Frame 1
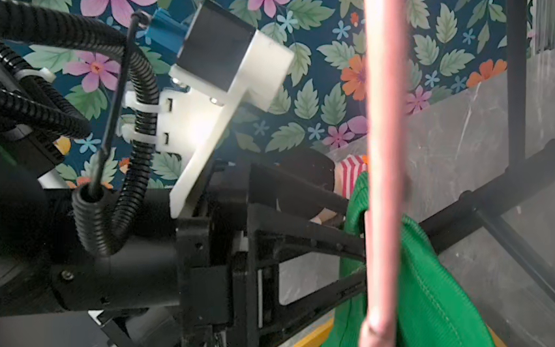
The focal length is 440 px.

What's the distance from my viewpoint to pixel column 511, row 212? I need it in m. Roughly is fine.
0.57 m
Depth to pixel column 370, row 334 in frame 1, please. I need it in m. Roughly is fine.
0.08 m
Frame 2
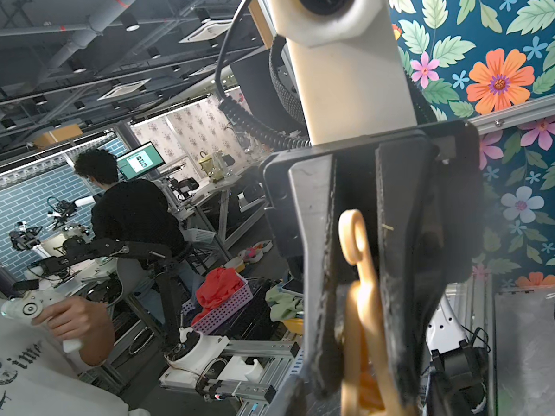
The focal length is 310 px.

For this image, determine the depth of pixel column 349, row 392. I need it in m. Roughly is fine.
0.08 m
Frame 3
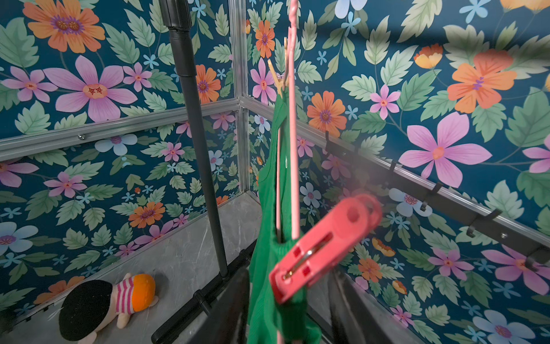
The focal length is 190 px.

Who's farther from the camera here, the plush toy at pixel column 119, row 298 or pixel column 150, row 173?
pixel column 150, row 173
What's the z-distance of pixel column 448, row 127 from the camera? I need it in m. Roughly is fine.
0.34 m
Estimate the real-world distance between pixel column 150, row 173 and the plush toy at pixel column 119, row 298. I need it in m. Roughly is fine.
0.32 m
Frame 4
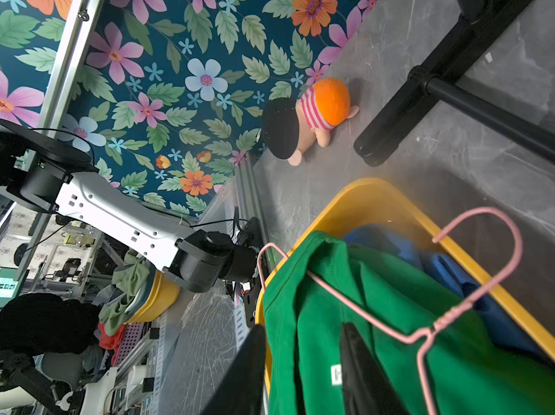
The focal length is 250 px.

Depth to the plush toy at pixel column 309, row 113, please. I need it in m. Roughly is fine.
0.42 m
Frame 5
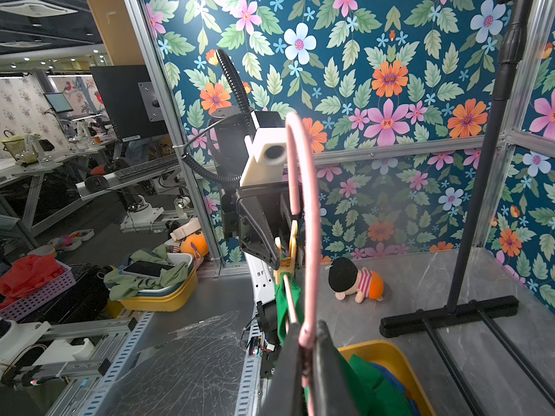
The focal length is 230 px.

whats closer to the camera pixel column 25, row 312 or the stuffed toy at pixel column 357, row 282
the stuffed toy at pixel column 357, row 282
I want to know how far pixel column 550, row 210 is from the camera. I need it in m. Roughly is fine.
0.57 m
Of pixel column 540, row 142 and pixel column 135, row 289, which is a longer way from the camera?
pixel column 135, row 289
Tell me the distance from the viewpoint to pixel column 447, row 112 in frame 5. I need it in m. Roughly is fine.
0.66 m
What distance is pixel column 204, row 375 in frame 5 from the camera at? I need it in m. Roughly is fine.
0.64 m
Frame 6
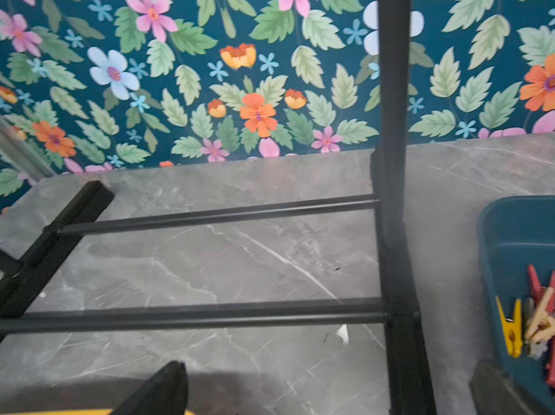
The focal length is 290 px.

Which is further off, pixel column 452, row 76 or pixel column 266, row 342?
pixel column 452, row 76
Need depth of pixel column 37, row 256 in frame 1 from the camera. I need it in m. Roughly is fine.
0.22 m
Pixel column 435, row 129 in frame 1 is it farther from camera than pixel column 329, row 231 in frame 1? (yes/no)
yes
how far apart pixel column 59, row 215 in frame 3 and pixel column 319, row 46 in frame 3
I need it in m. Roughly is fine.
0.76 m
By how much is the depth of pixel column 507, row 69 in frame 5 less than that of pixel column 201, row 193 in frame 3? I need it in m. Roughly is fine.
0.46 m
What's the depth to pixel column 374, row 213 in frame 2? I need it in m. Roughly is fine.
0.12 m
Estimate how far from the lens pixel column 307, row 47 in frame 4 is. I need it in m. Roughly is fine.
0.56 m
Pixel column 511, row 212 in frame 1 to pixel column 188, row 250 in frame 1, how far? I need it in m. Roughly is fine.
0.52 m
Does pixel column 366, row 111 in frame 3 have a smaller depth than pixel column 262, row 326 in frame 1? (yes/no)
no
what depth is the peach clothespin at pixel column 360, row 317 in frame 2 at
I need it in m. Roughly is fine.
0.08 m
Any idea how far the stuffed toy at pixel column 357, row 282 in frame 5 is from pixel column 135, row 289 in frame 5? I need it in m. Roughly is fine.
0.70 m
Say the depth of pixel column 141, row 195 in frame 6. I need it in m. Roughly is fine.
0.65 m
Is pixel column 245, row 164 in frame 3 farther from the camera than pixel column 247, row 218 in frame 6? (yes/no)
yes
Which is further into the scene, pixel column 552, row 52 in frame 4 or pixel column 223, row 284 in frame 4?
pixel column 223, row 284 in frame 4
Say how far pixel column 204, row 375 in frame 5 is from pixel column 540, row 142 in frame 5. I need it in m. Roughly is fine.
1.07 m
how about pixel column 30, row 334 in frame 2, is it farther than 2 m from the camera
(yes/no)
no
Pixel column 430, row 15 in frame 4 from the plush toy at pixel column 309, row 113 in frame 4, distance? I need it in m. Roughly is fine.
0.23 m
